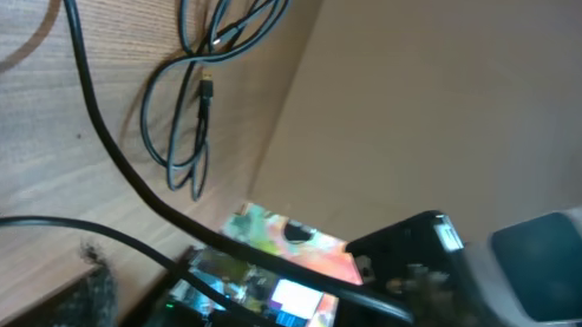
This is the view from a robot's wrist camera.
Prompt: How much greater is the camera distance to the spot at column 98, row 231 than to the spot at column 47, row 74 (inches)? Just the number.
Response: 4.8

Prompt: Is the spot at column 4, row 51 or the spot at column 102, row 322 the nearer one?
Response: spot at column 102, row 322

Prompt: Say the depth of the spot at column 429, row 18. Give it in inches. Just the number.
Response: 34.1

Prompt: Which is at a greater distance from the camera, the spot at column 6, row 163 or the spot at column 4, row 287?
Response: spot at column 4, row 287

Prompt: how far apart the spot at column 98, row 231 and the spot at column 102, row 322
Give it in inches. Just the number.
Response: 10.4

